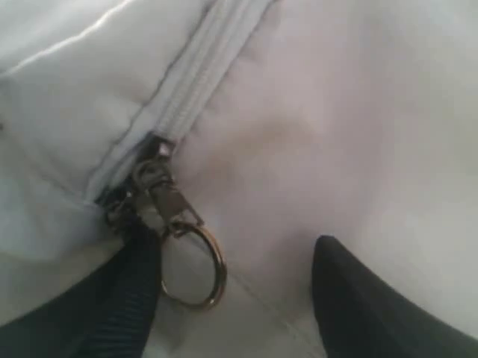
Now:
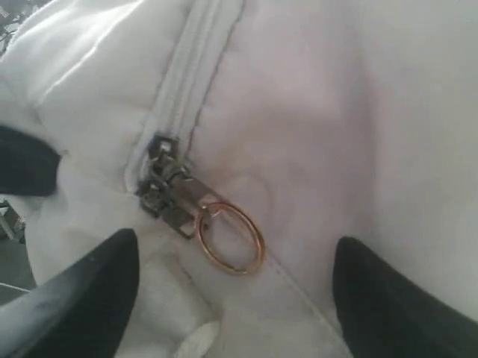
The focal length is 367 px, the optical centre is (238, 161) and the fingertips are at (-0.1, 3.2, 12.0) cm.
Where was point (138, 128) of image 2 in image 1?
[125, 124]
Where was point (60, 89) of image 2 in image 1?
[45, 60]
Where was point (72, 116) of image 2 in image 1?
[49, 97]
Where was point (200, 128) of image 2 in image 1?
[196, 133]
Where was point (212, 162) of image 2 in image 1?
[200, 172]
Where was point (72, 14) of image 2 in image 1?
out of view
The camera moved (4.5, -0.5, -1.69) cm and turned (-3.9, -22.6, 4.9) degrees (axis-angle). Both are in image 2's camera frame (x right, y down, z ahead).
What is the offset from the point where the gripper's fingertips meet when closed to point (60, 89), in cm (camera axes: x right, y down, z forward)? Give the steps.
Match in image 1: (45, 60)
Lens distortion: small
Corrected for the turn = (45, 60) rotated by (3.9, 22.6, -4.9) degrees = (195, 55)
Shift in x = 195 - 60 = 135 px
Pixels from centre = 195 - 238 = -43 px
Depth = (focal length × move right - pixels from centre × move ahead) / shift = (367 × 4.5 - (-43) × (-1.69)) / 135 = (1651.5 - 72.67) / 135 = 1578.83 / 135 = 11.7 cm
Right of the camera = (x - centre x) × depth / focal length = (60 - 238) × 11.7 / 367 = -5.7 cm
Down from the camera = (y - centre y) × depth / focal length = (89 - 161) × 11.7 / 367 = -2.3 cm
Offset = (right, down, depth) - fingertips = (-5.7, -2.3, 11.7) - (-0.1, 3.2, 12.0) = (-5.6, -5.5, -0.3) cm
Between the fingers? no
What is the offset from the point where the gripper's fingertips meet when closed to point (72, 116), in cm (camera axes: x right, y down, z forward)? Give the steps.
Match in image 1: (49, 97)
Lens distortion: small
Corrected for the turn = (49, 97) rotated by (3.9, 22.6, -4.9) degrees = (202, 88)
Shift in x = 202 - 72 = 130 px
Pixels from centre = 202 - 238 = -36 px
Depth = (focal length × move right - pixels from centre × move ahead) / shift = (367 × 4.5 - (-36) × (-1.69)) / 130 = (1651.5 - 60.84) / 130 = 1590.66 / 130 = 12.2 cm
Right of the camera = (x - centre x) × depth / focal length = (72 - 238) × 12.2 / 367 = -5.5 cm
Down from the camera = (y - centre y) × depth / focal length = (116 - 161) × 12.2 / 367 = -1.5 cm
Offset = (right, down, depth) - fingertips = (-5.5, -1.5, 12.2) - (-0.1, 3.2, 12.0) = (-5.4, -4.7, 0.2) cm
Between the fingers? no
